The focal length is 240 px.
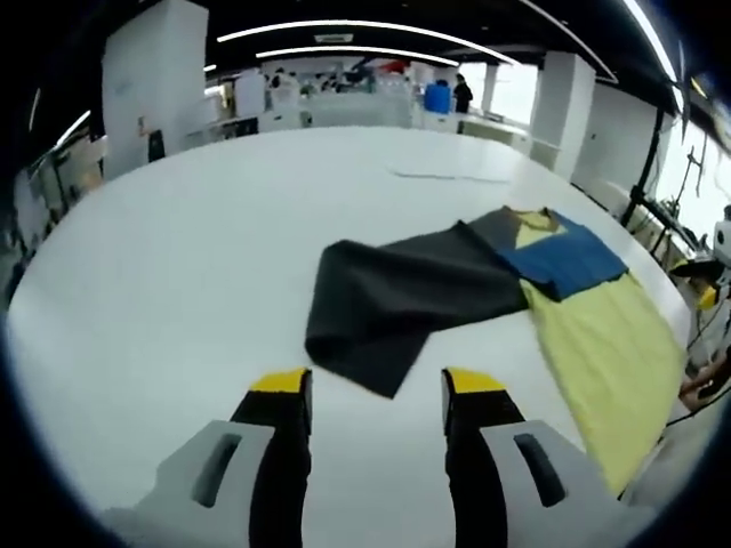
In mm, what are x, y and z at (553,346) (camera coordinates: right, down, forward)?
(163, 71, 169)

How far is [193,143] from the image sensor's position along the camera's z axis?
171.5 centimetres

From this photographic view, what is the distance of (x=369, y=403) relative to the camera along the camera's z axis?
0.142 metres

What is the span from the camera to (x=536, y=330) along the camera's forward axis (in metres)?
0.188

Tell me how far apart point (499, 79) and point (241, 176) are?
6.261 metres

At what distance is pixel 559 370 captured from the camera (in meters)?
0.152

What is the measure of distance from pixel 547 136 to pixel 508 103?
168.8cm

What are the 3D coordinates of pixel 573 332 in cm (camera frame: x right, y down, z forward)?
(20.4, 6.5, 18.0)

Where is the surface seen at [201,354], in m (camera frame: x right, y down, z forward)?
(-0.140, 0.069, 0.151)

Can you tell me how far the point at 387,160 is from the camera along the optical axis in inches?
20.27

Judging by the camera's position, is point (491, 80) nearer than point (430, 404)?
No

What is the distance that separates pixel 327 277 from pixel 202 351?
0.426ft

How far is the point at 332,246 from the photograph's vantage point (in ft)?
0.790

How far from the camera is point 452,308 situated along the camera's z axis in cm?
20.0

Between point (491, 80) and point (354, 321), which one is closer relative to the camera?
point (354, 321)

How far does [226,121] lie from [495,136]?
3.103 metres

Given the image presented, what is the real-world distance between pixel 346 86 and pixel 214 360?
20.636 ft

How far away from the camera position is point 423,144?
0.685 metres

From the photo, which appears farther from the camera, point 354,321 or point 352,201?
point 352,201

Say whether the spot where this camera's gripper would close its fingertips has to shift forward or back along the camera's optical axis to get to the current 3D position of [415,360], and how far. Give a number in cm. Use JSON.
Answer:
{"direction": "forward", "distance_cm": 4.4}

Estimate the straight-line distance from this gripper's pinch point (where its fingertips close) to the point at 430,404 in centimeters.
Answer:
6.0

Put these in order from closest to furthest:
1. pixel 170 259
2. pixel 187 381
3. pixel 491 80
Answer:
pixel 187 381 → pixel 170 259 → pixel 491 80

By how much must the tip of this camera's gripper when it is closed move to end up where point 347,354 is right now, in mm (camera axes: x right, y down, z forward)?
(-17, 11, 43)

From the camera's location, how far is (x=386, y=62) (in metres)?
4.413

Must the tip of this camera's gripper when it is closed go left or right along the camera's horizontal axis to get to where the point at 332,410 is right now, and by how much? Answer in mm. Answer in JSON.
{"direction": "left", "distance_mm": 25}

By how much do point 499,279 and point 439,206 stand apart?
16.9 cm

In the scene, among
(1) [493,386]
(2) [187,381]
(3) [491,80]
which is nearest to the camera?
(1) [493,386]
